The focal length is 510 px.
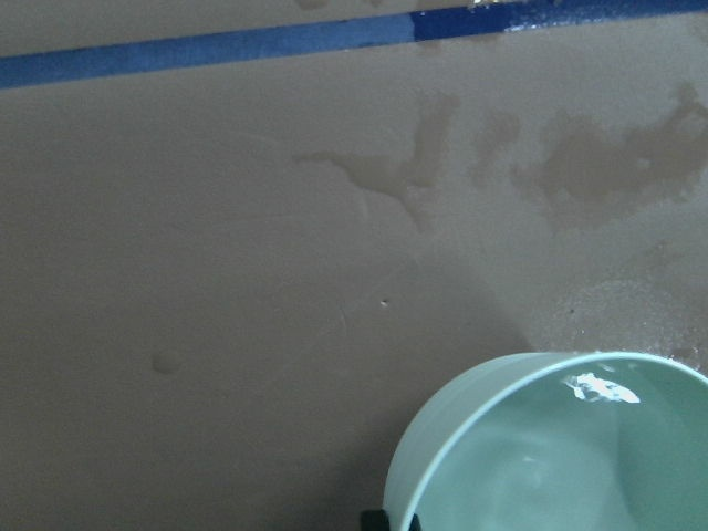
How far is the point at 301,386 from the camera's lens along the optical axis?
0.19 meters

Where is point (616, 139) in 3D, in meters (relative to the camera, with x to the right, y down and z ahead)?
(0.099, -0.049, 0.194)

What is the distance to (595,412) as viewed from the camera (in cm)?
19.2

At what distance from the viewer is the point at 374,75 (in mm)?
179

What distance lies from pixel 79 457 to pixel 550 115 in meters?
0.21

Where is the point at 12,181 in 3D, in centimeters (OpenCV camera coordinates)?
(-11.1, -2.8, 16.7)

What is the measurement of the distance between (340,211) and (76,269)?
3.60 inches

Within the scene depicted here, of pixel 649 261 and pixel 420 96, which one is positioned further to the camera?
pixel 649 261

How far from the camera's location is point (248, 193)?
0.584ft

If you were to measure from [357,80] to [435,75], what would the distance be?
0.091ft

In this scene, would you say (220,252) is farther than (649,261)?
No

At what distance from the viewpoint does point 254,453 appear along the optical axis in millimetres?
191

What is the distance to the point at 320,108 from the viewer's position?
17.8cm

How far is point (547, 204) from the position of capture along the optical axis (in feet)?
0.64

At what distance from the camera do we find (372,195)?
0.604 ft

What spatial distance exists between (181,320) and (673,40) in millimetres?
208

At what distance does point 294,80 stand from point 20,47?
0.09 meters

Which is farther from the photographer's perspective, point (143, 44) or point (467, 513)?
point (467, 513)

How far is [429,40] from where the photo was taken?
180 mm

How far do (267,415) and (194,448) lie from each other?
0.094ft

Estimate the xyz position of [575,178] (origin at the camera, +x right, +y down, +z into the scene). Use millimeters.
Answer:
(83, -34, 194)
